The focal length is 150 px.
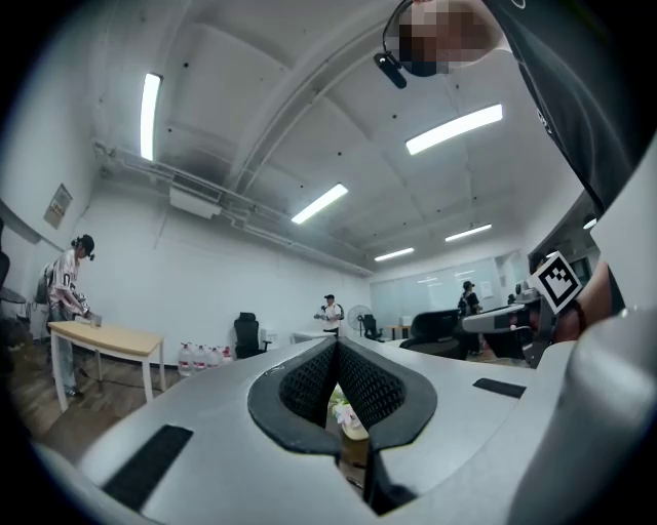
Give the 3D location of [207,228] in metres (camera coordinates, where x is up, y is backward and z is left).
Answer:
(0.683, -2.633, 2.576)

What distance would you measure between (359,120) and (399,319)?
482.0 centimetres

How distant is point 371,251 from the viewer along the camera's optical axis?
5943 millimetres

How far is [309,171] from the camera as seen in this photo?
8.911 ft

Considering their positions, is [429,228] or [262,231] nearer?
[262,231]

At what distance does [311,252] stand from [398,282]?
3380 mm

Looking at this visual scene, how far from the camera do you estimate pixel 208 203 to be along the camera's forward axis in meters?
2.178

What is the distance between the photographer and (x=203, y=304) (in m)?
2.290

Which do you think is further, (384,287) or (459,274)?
(384,287)

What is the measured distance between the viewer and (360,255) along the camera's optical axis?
246.35 inches

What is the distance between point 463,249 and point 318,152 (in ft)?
16.406

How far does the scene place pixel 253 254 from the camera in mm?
3278

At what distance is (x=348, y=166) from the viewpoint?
2646 mm

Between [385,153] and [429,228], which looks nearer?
[385,153]

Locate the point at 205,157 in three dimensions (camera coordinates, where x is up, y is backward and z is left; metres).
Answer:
(1.805, -1.924, 2.211)

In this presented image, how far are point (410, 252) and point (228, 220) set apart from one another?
5696mm

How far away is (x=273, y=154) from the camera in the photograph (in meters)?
2.265

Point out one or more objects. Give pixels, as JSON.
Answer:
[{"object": "flowers", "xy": [346, 414]}]
